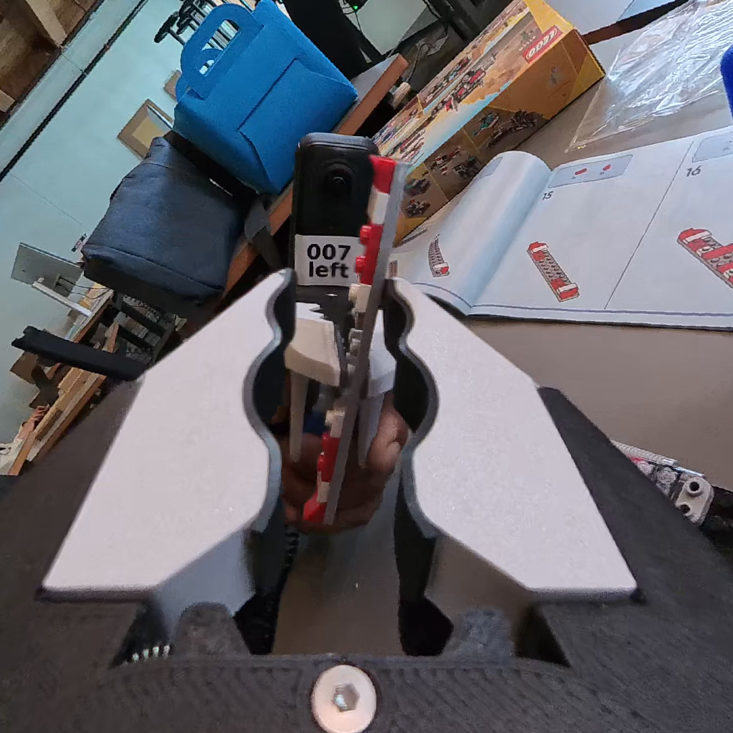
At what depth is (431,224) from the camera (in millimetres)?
484

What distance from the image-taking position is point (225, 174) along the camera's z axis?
1.281 m

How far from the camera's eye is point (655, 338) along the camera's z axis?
0.248m

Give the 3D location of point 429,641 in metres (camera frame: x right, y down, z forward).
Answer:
(0.026, 0.117, 0.246)

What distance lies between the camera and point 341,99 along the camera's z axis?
1.110 meters

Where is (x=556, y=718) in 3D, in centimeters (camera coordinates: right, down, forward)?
(1.7, 3.2, 5.3)

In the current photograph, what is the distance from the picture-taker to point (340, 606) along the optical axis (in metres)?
0.301

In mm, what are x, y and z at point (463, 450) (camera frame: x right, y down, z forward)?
(14, 12, 84)

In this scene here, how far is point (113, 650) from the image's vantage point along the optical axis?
0.193 ft

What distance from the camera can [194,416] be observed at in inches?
3.42

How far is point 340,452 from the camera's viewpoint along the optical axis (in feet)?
0.540

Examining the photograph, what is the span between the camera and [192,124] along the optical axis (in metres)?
1.088
